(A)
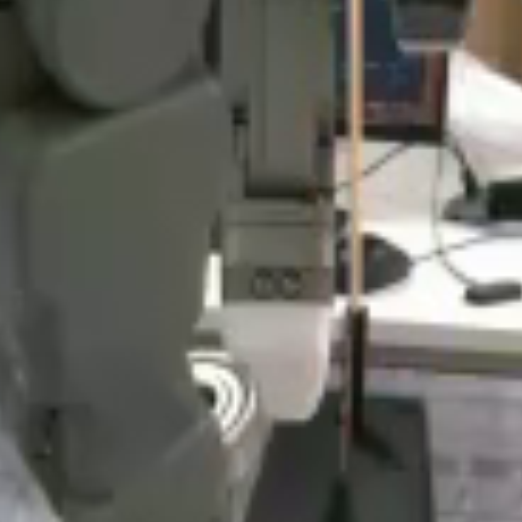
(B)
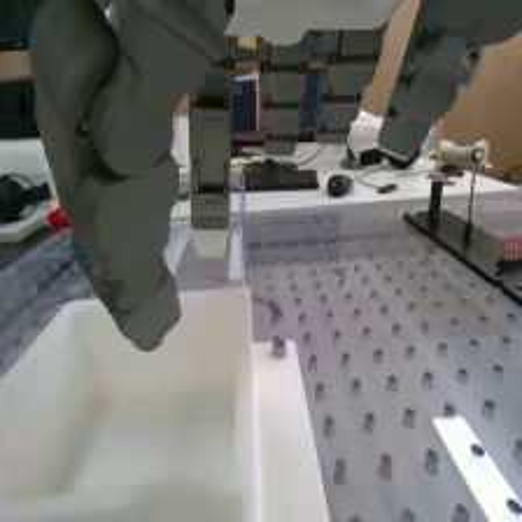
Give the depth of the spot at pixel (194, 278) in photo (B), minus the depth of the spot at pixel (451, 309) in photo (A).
-38.0 cm
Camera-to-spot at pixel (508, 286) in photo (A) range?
~74.0 cm
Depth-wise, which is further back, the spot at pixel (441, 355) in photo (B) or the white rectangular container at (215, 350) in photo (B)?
the spot at pixel (441, 355) in photo (B)
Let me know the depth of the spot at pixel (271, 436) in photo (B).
~16.7 cm
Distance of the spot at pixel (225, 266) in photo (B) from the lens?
~33.4 cm
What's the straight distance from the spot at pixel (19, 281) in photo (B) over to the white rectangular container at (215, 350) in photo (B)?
~30.4 cm
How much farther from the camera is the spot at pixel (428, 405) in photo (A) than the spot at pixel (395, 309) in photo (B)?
9.8 cm
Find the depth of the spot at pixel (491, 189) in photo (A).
~100.9 cm
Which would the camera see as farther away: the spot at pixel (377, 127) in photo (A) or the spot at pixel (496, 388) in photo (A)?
the spot at pixel (377, 127) in photo (A)
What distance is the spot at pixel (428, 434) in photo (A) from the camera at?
~33.1 cm
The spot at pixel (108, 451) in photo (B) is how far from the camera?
~17.0 cm
